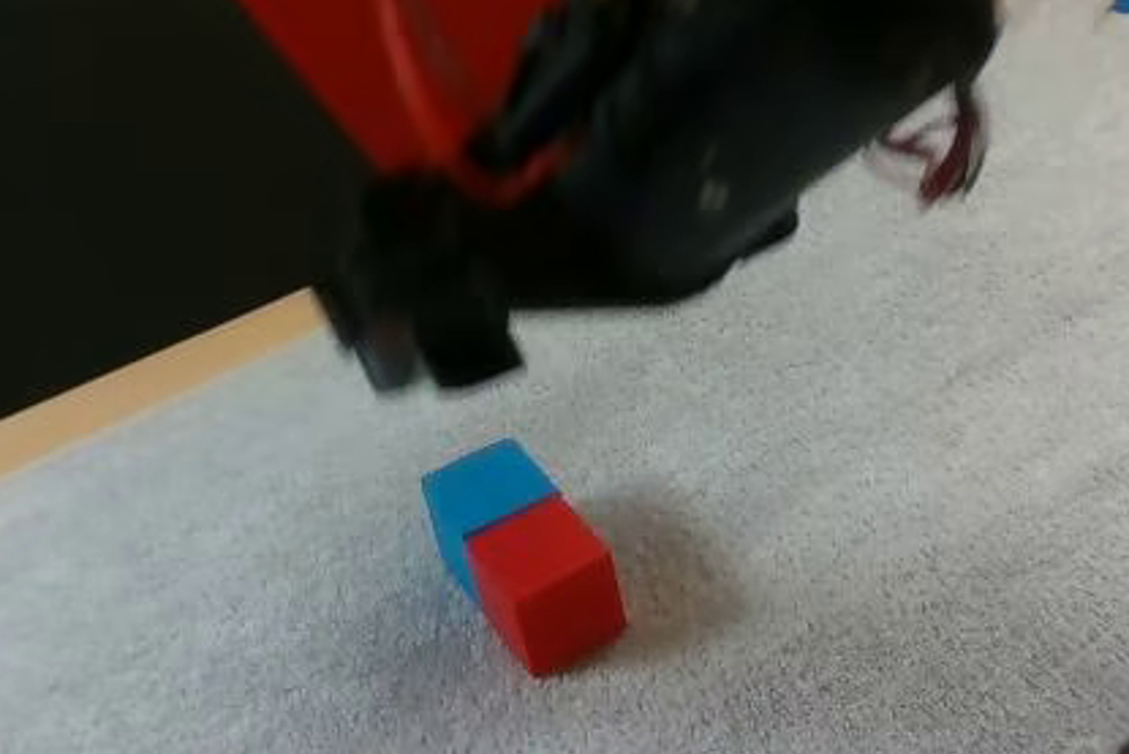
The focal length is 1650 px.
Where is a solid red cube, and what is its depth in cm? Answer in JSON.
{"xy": [545, 570], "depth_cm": 56.9}
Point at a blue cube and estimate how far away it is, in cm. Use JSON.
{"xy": [491, 483], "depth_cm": 60.9}
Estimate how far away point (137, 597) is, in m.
0.65
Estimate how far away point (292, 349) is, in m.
0.77
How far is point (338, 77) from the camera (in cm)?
111.0
